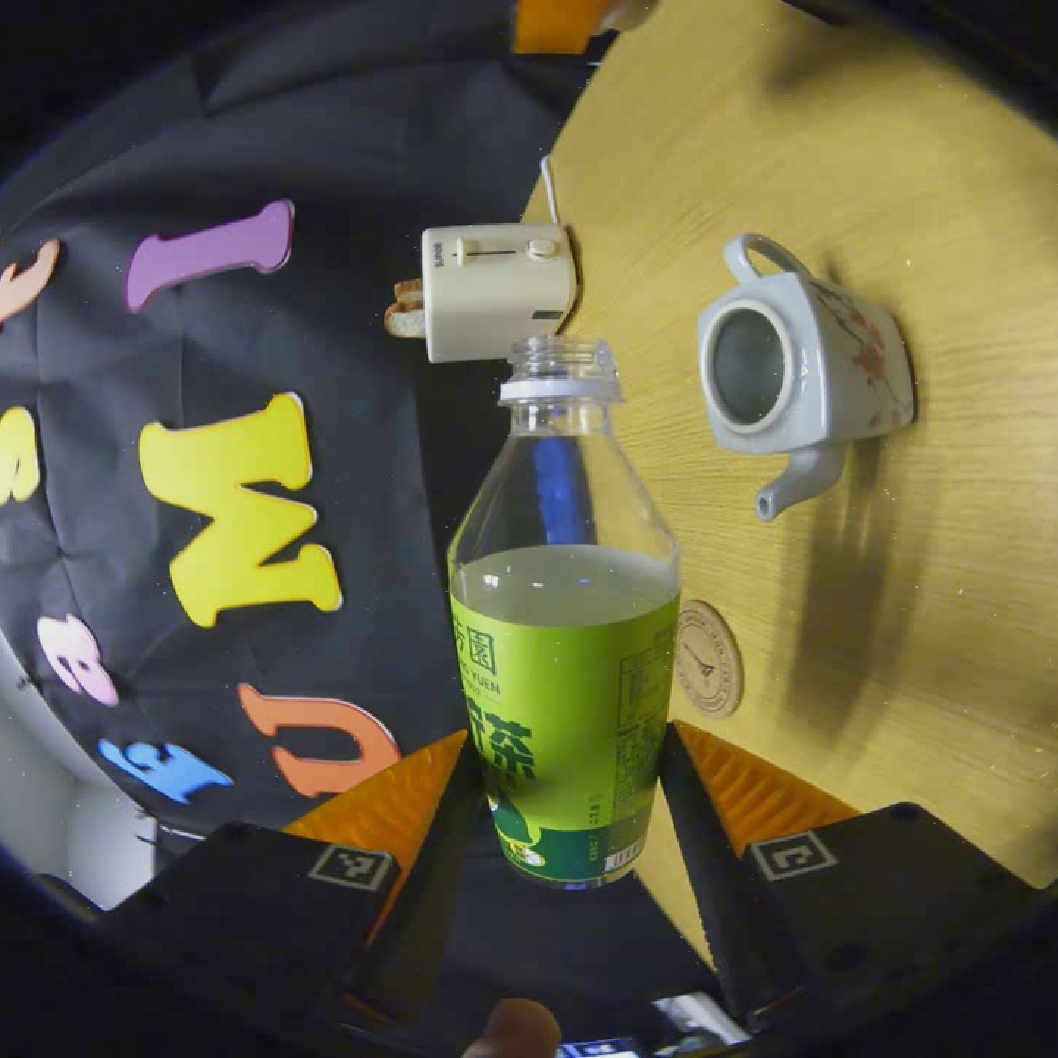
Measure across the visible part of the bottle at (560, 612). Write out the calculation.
True size ≈ 5.1 cm
Endpoints: (453, 612), (676, 612)
Apparent size = 676 − 453 = 223 px
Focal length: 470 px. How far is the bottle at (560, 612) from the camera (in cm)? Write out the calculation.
Depth = focal length × true size / apparent size = 470 × 5.1 / 223 = 10.7 cm
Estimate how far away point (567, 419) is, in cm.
10.6
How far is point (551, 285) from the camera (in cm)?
36.7
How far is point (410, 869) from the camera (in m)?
0.068
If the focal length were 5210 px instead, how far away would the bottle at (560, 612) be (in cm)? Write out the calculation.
Depth = focal length × true size / apparent size = 5210 × 5.1 / 223 = 119.2 cm
